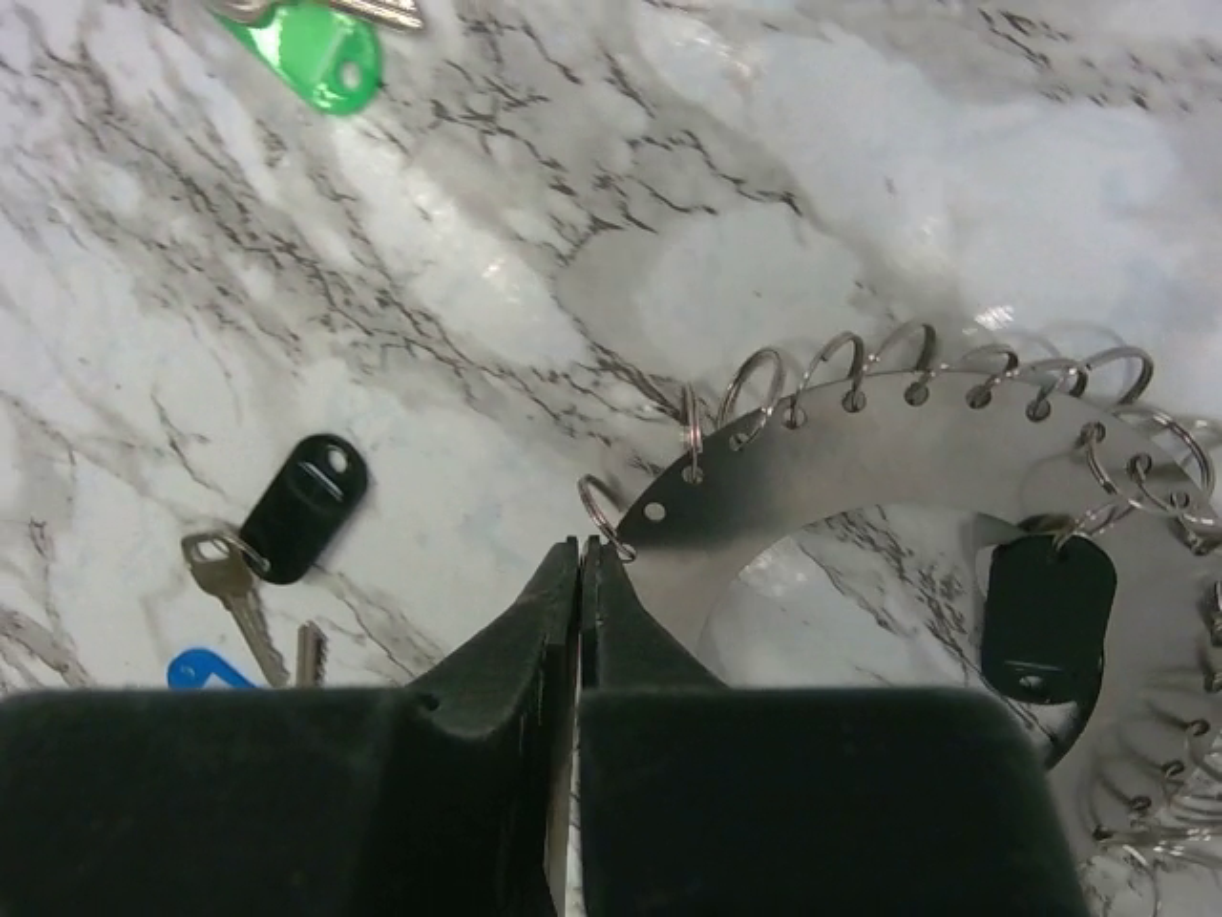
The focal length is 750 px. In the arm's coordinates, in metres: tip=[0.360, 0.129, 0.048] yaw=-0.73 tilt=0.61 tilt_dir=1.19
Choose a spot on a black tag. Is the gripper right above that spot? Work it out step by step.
Black tag: at (1051, 597)
Where the gripper would land: (622, 506)
Error right in the picture ≈ 0.092 m
Error up in the picture ≈ -0.009 m
Picture right, in the arm's axes = (cos(yaw), sin(yaw)) = (cos(-0.73), sin(-0.73)) = (0.745, -0.667)
Picture up, in the arm's axes = (-sin(yaw), cos(yaw)) = (0.667, 0.745)
Move = error right × picture right + error up × picture up = 0.092 × (0.745, -0.667) + (-0.009) × (0.667, 0.745) = (0.063, -0.068) m
New position = tip + move = (0.360, 0.129) + (0.063, -0.068) = (0.423, 0.061) m
Distance to move = √(0.063² + (-0.068)²) = 0.093 m
Lined up (within 0.02 m)? 0.093 ≥ 0.02, so no
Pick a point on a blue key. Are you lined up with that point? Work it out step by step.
Blue key: at (193, 667)
Where the gripper would land: (622, 506)
Error right in the picture ≈ -0.137 m
Error up in the picture ≈ -0.064 m
Picture right, in the arm's axes = (cos(yaw), sin(yaw)) = (cos(-0.73), sin(-0.73)) = (0.745, -0.667)
Picture up, in the arm's axes = (-sin(yaw), cos(yaw)) = (0.667, 0.745)
Move = error right × picture right + error up × picture up = -0.137 × (0.745, -0.667) + (-0.064) × (0.667, 0.745) = (-0.145, 0.044) m
New position = tip + move = (0.360, 0.129) + (-0.145, 0.044) = (0.215, 0.173) m
Distance to move = √((-0.145)² + 0.044²) = 0.152 m
Lined up (within 0.02 m)? 0.152 ≥ 0.02, so no
